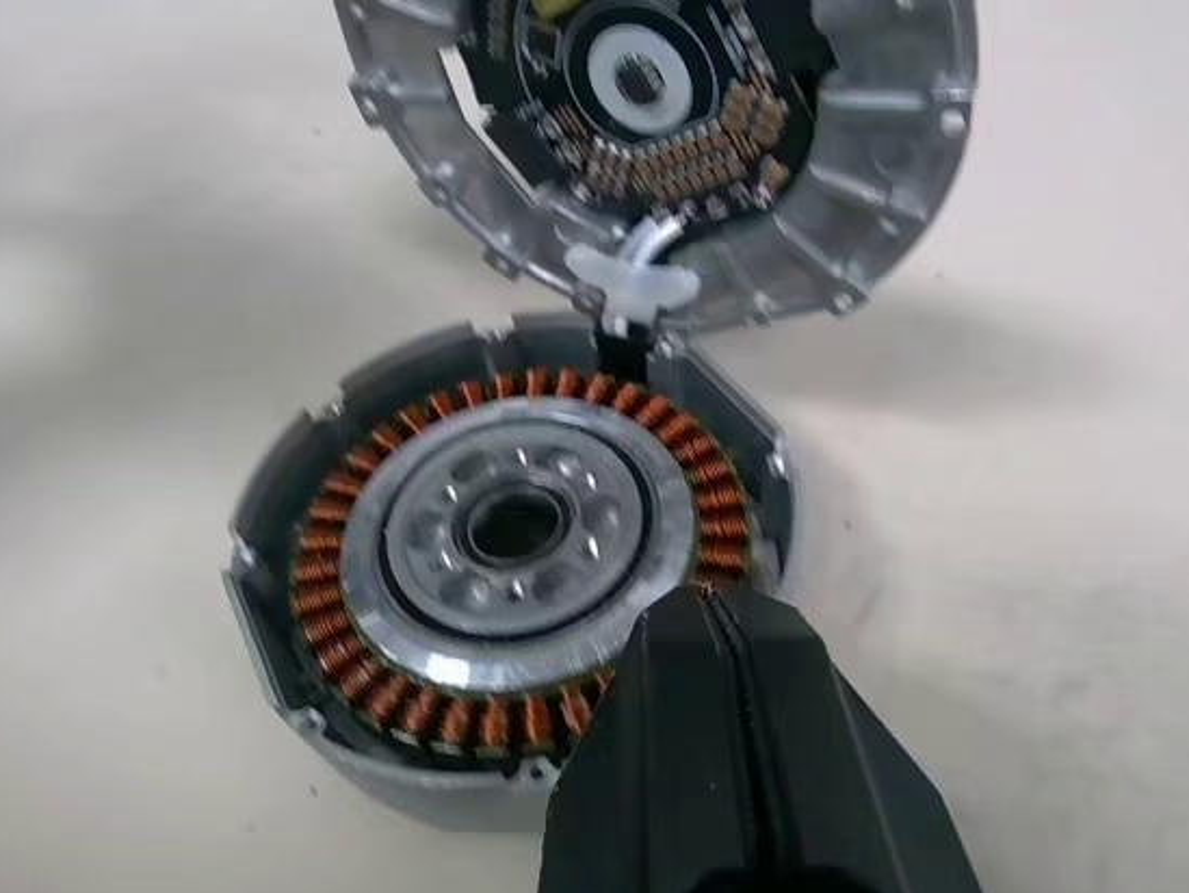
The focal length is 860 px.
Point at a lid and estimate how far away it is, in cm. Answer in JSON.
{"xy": [776, 141], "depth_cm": 12.2}
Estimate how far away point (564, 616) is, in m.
0.13
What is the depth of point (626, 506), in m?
0.14
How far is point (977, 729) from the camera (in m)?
0.13
